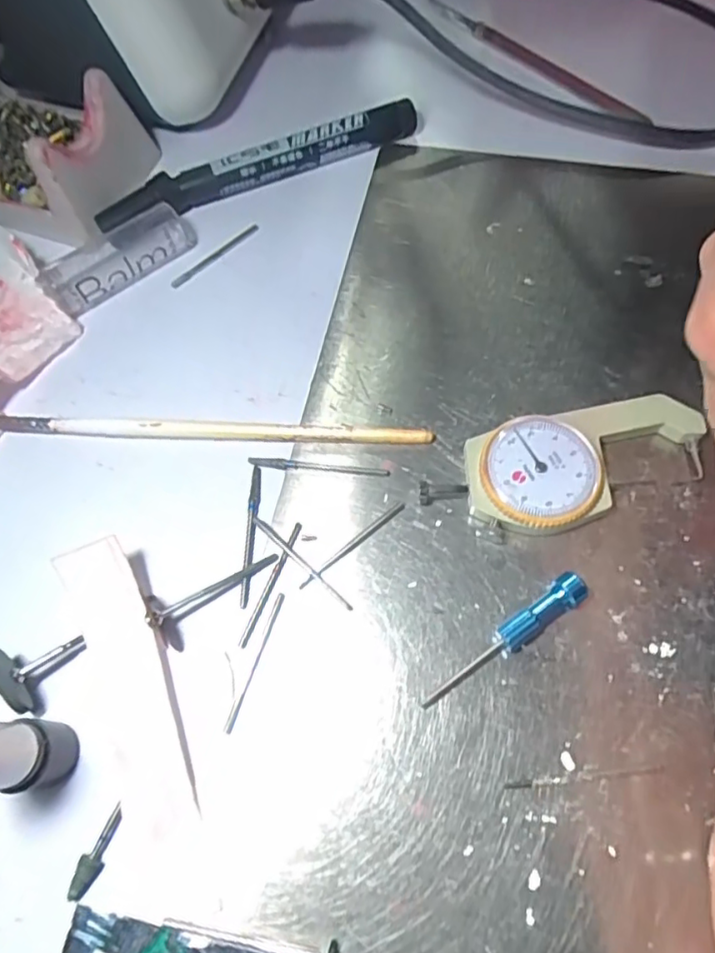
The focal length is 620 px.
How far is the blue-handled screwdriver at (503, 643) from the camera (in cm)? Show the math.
Opposite edges: (422, 706), (583, 579)
Physical span parallel to the image plane ≈ 6.1 cm
Span in the image = √((583 - 422)² + (706 - 579)²) = 205 px
Depth = focal length · physical span / span in the image = 620 · 6.1 / 205 = 18.4 cm
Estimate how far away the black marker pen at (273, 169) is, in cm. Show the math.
Opposite edges: (96, 217), (417, 117)
Physical span parallel to the image plane ≈ 14.6 cm
Span in the image = √((417 - 96)² + (217 - 117)²) = 336 px
Depth = focal length · physical span / span in the image = 620 · 14.6 / 336 = 26.9 cm
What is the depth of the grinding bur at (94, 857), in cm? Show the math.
Opposite edges: (119, 802), (70, 902)
Physical span parallel to the image plane ≈ 3.1 cm
Span in the image = √((119 - 70)² + (902 - 802)²) = 111 px
Depth = focal length · physical span / span in the image = 620 · 3.1 / 111 = 17.3 cm
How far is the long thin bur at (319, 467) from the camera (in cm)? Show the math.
Opposite edges: (248, 462), (390, 472)
Physical span parallel to the image plane ≈ 5.0 cm
Span in the image = √((390 - 248)² + (472 - 462)²) = 142 px
Depth = focal length · physical span / span in the image = 620 · 5.0 / 142 = 21.8 cm
